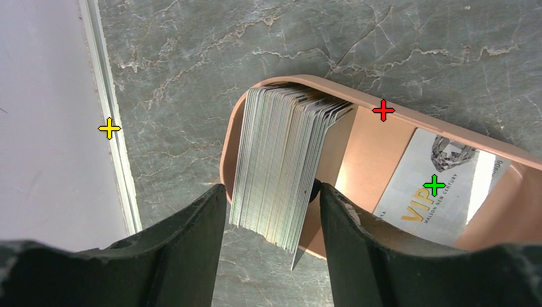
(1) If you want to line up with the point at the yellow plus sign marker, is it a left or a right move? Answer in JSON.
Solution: {"estimate": "left"}
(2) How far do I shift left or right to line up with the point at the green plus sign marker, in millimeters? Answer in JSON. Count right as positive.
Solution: {"right_mm": 104}
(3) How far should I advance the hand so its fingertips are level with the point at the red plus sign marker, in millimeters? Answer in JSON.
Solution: {"estimate_mm": 25}
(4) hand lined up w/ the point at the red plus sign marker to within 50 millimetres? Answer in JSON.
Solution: {"estimate": false}
